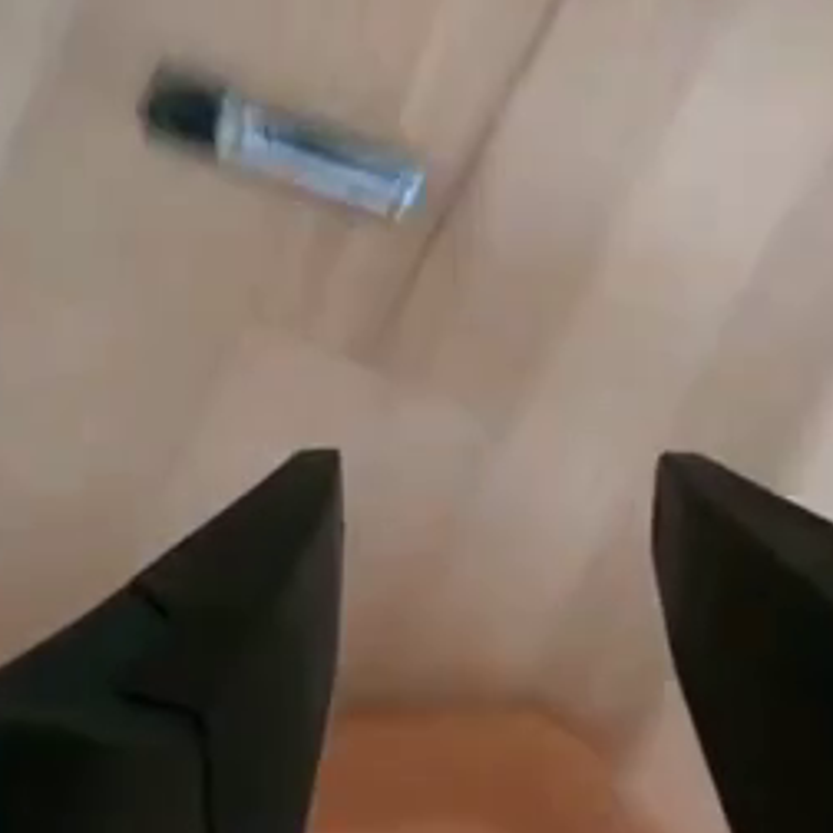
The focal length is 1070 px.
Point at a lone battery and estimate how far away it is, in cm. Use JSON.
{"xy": [285, 150], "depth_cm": 15.5}
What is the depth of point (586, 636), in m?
0.171
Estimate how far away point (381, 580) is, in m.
0.166
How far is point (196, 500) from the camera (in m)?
0.162
